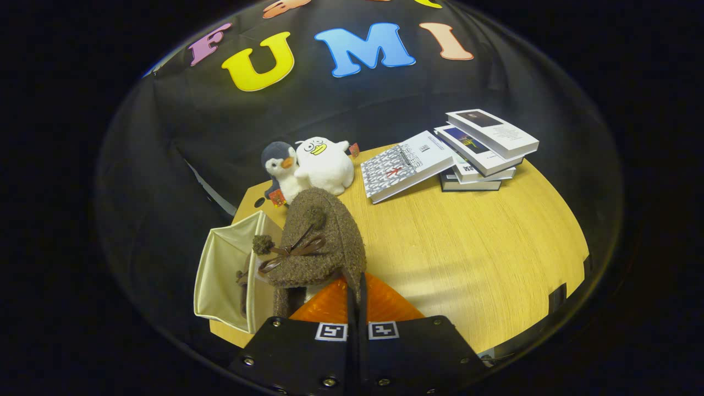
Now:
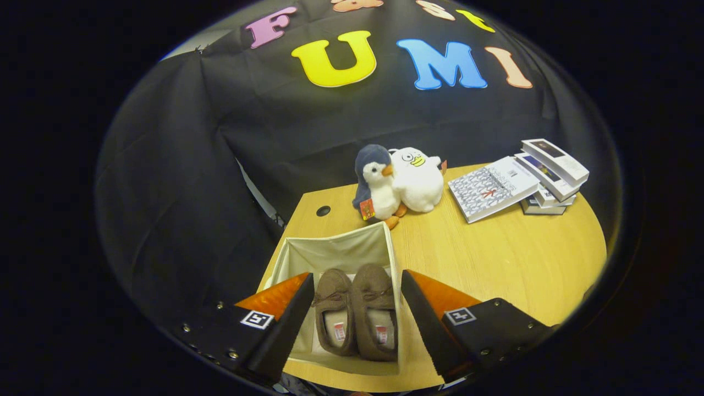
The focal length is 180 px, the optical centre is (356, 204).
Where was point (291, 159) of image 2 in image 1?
[233, 159]
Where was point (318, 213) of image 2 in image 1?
[255, 205]
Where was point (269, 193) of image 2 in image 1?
[222, 192]
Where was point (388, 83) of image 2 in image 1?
[307, 77]
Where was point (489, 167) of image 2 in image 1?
[403, 144]
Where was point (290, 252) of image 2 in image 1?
[216, 240]
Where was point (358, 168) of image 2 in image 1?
[262, 164]
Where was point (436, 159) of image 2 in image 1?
[344, 144]
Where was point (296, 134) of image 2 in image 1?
[233, 136]
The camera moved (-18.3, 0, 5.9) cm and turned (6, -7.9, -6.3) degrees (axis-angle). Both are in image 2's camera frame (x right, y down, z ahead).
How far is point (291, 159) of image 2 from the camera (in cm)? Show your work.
Same point in image 1: (233, 159)
Lens distortion: too large to triangulate
Estimated depth ~ 76.9 cm
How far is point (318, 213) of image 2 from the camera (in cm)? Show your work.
Same point in image 1: (255, 205)
Lens distortion: too large to triangulate
Estimated depth ~ 63.6 cm
